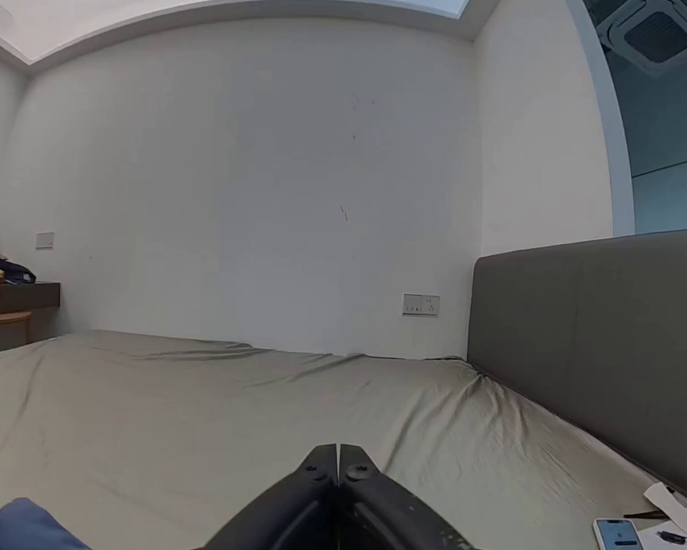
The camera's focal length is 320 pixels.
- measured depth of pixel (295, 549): 0.055 m.
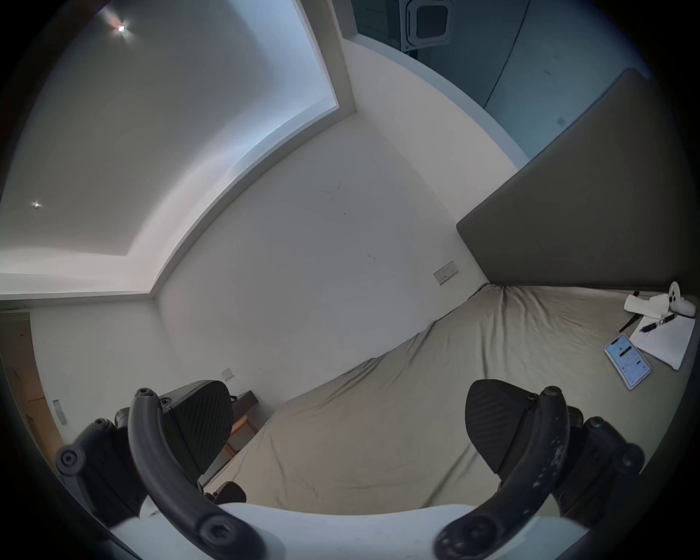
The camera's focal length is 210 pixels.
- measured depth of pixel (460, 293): 1.376 m.
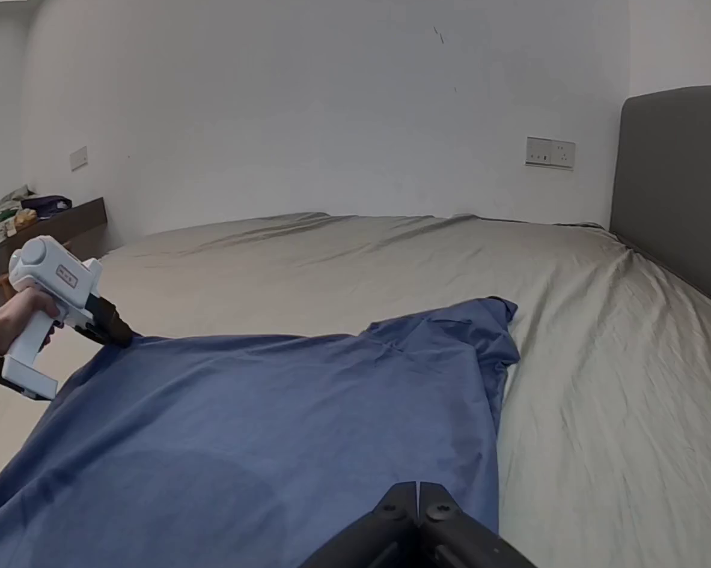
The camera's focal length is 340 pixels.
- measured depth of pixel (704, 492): 0.141 m.
